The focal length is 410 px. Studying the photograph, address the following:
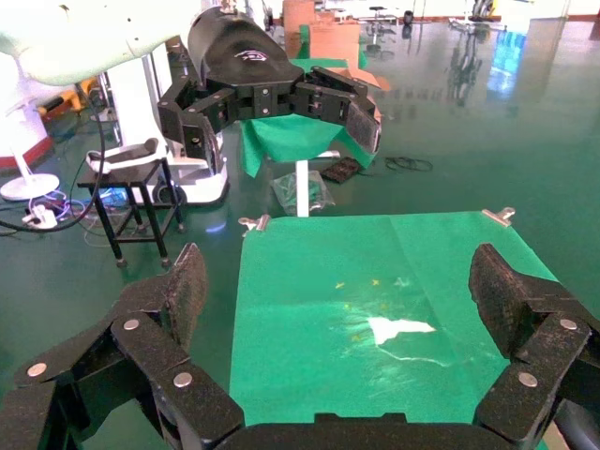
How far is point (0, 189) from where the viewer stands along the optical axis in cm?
192.2

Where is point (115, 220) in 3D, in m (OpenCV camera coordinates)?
(-0.750, -0.017, 1.679)

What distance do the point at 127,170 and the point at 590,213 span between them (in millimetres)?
2053

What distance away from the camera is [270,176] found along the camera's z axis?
2.25 metres

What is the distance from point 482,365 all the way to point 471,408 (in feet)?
0.25

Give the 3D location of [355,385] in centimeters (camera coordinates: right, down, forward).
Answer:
(7.6, 21.8, 54.8)

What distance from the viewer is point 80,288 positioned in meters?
1.44

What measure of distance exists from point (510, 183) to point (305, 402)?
206.7 centimetres

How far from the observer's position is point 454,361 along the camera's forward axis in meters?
0.58

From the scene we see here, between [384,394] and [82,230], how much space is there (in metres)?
1.58

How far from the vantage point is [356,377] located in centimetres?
55.9

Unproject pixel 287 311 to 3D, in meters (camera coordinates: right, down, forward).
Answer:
(-0.020, 0.140, 0.660)

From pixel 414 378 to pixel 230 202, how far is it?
158.4cm

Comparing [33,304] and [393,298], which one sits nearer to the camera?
[393,298]

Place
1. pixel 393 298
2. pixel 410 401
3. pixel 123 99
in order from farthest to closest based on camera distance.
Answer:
pixel 123 99 > pixel 393 298 > pixel 410 401

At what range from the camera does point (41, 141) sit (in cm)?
240.5

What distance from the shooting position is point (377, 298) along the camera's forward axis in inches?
27.01

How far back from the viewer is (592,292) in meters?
1.47

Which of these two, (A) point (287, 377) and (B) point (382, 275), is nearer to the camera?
(A) point (287, 377)

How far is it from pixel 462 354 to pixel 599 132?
9.543 ft

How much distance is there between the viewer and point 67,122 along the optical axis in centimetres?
284.5

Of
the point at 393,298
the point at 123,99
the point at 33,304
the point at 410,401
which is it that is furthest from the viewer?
the point at 123,99
